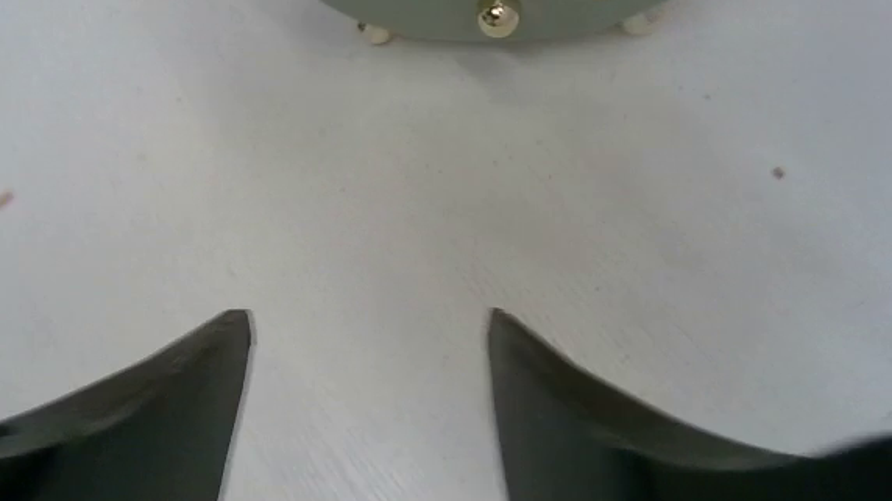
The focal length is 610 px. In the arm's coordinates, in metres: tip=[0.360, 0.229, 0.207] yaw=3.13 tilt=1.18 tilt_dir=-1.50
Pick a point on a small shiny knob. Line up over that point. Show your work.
Small shiny knob: at (498, 14)
Spot straight below the gripper: (442, 385)
Error right in the picture ≈ 0.037 m
Error up in the picture ≈ 0.174 m
Picture right, in the arm's axes = (cos(yaw), sin(yaw)) = (cos(3.13), sin(3.13)) = (-1.000, 0.012)
Picture up, in the arm's axes = (-sin(yaw), cos(yaw)) = (-0.012, -1.000)
Move = error right × picture right + error up × picture up = 0.037 × (-1.000, 0.012) + 0.174 × (-0.012, -1.000) = (-0.039, -0.174) m
Target = tip + move = (0.360, 0.229) + (-0.039, -0.174) = (0.321, 0.055) m
Length of the move = √((-0.039)² + (-0.174)²) = 0.178 m
Already lined up (within 0.02 m)? 0.178 ≥ 0.02, so no
